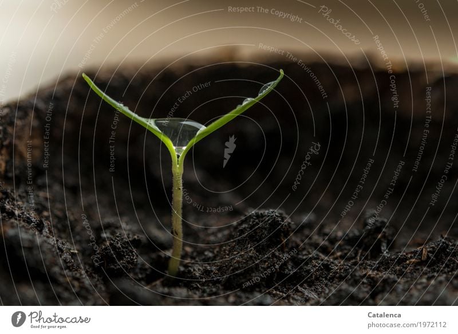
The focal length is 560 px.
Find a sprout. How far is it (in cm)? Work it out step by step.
Position in the image: (178, 149)
Endpoints: (168, 272), (185, 120)
Span in the image = √((185 - 168)² + (272 - 120)²) = 153 px
True span ≈ 2.7 cm
Depth = focal length × true span / span in the image = 560 × 2.7 / 153 = 9.9 cm
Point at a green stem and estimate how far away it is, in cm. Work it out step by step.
Position in the image: (176, 217)
Endpoints: (175, 157), (175, 275)
Span in the image = 275 - 157 = 118 px
True span ≈ 2.1 cm
Depth = focal length × true span / span in the image = 560 × 2.1 / 118 = 10.0 cm
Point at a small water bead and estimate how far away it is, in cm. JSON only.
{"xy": [178, 131], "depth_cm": 10.0}
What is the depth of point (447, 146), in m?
0.129
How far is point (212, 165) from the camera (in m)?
0.139
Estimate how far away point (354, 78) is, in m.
0.133
